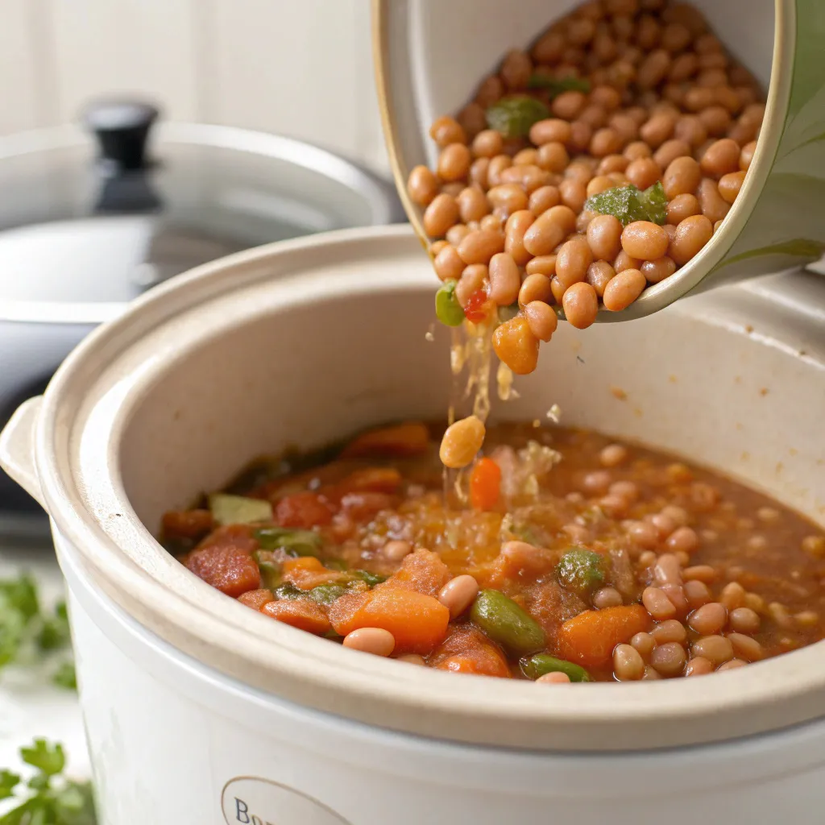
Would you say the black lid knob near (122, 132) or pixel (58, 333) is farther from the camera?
black lid knob near (122, 132)
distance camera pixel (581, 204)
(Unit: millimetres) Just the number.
645
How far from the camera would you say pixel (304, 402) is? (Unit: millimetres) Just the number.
748
